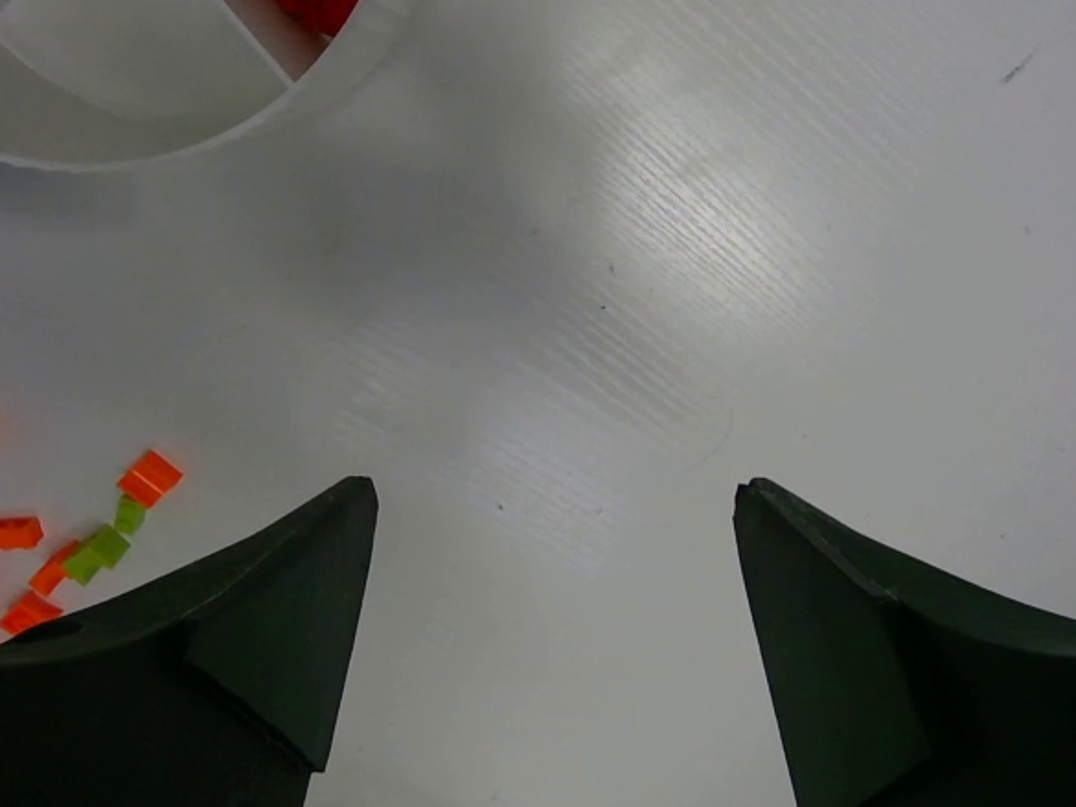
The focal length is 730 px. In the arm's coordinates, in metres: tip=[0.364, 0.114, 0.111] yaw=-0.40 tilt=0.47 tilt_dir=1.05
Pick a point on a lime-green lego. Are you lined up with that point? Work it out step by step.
Lime-green lego: at (131, 513)
Where the gripper would land: (536, 312)
Error right in the picture ≈ -0.160 m
Error up in the picture ≈ -0.075 m
Picture right, in the arm's axes = (cos(yaw), sin(yaw)) = (cos(-0.40), sin(-0.40)) = (0.921, -0.389)
Picture up, in the arm's axes = (-sin(yaw), cos(yaw)) = (0.389, 0.921)
Move = error right × picture right + error up × picture up = -0.160 × (0.921, -0.389) + (-0.075) × (0.389, 0.921) = (-0.177, -0.007) m
Target = tip + move = (0.364, 0.114) + (-0.177, -0.007) = (0.187, 0.107) m
Length of the move = √((-0.177)² + (-0.007)²) = 0.177 m
Lined up (within 0.02 m)? 0.177 ≥ 0.02, so no
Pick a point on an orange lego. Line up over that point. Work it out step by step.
Orange lego: at (155, 477)
Where the gripper would land: (536, 312)
Error right in the picture ≈ -0.150 m
Error up in the picture ≈ -0.061 m
Picture right, in the arm's axes = (cos(yaw), sin(yaw)) = (cos(-0.40), sin(-0.40)) = (0.921, -0.389)
Picture up, in the arm's axes = (-sin(yaw), cos(yaw)) = (0.389, 0.921)
Move = error right × picture right + error up × picture up = -0.150 × (0.921, -0.389) + (-0.061) × (0.389, 0.921) = (-0.162, 0.002) m
Target = tip + move = (0.364, 0.114) + (-0.162, 0.002) = (0.202, 0.116) m
Length of the move = √((-0.162)² + 0.002²) = 0.162 m
Lined up before the move (within 0.02 m)? 0.162 ≥ 0.02, so no
